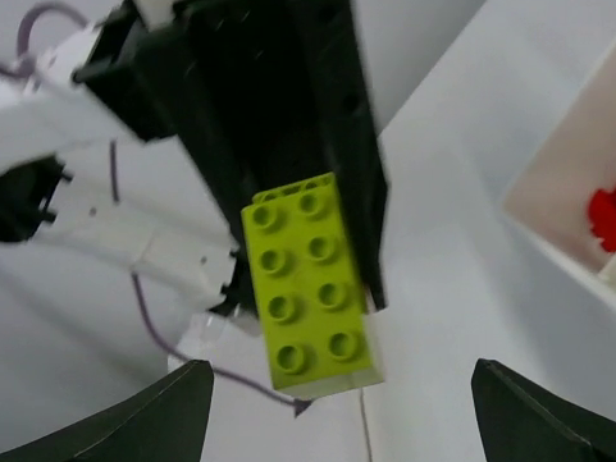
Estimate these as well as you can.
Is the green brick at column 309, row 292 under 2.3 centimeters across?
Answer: no
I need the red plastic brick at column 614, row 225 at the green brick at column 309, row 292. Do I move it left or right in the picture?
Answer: left
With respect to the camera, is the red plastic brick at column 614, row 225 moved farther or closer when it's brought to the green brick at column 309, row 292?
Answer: closer
